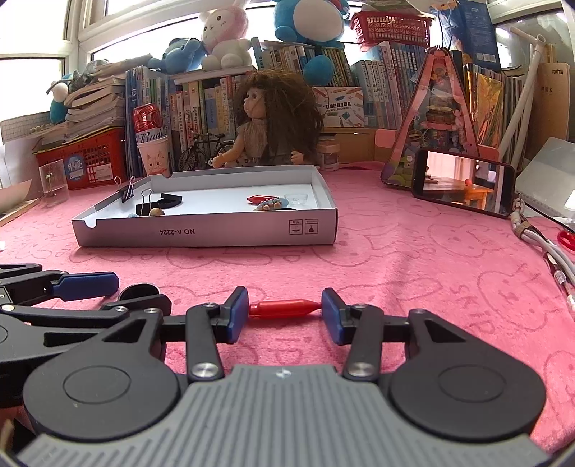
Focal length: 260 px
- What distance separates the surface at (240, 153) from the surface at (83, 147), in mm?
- 474 millimeters
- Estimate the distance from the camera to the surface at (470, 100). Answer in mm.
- 481 millimeters
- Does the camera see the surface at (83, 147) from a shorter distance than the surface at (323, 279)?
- No
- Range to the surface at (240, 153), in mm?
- 535 millimeters
